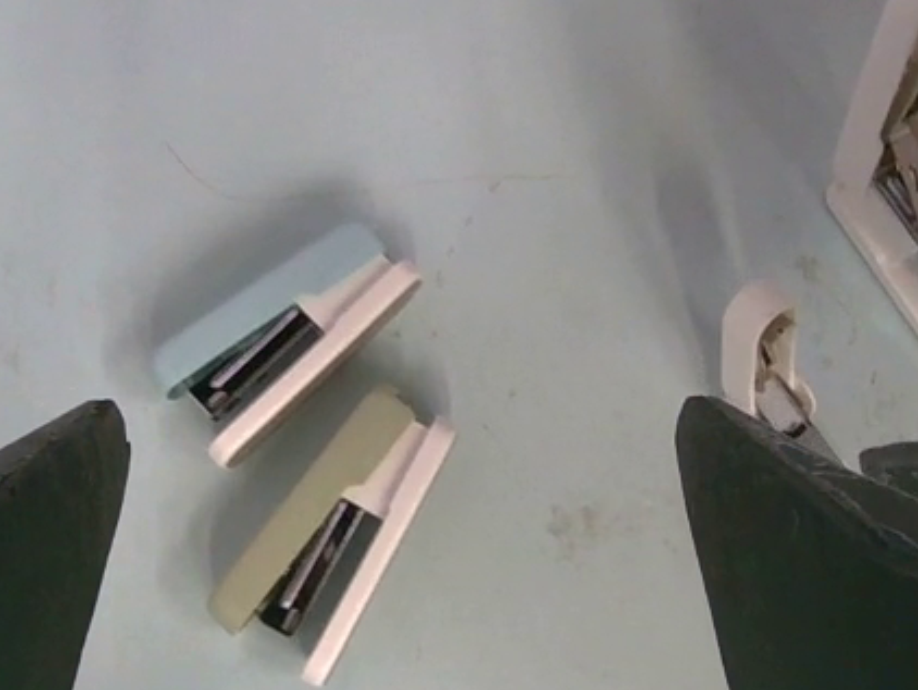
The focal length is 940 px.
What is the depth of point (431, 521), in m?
0.361
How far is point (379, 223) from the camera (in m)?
0.389
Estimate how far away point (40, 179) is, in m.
0.385
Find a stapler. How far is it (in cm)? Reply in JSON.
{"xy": [244, 362], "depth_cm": 34.7}
